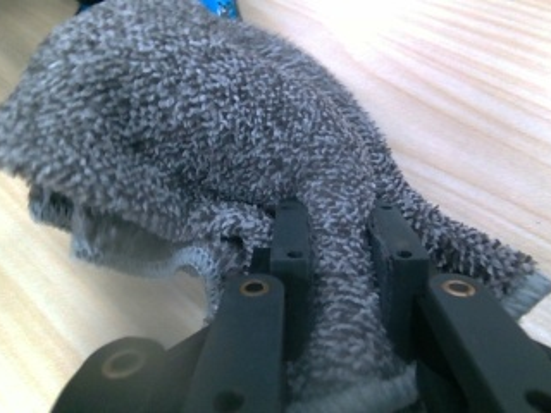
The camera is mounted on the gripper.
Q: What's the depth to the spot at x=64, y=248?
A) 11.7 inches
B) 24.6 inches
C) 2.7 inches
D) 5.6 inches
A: D
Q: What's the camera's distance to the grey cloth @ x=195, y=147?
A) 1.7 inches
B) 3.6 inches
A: B
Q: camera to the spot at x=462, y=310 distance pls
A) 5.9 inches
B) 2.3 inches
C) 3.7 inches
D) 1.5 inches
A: B
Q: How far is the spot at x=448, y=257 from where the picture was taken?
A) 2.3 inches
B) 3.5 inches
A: B
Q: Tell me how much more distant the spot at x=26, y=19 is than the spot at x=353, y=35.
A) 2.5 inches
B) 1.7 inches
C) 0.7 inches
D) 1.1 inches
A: B
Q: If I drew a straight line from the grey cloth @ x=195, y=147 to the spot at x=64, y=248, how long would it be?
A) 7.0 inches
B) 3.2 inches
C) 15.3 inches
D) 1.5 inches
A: B
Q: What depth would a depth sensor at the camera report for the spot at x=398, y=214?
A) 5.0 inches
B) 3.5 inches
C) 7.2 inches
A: B
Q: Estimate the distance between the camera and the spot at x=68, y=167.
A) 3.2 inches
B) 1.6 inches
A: A
